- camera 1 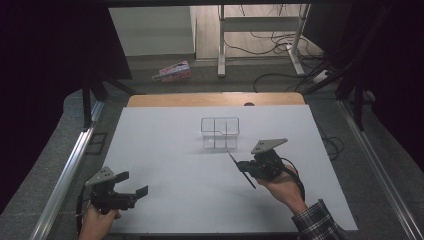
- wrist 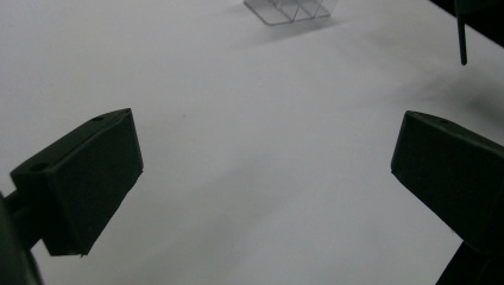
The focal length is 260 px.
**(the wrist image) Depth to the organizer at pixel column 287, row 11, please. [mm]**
327 mm

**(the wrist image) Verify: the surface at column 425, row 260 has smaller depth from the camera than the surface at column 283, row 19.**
Yes

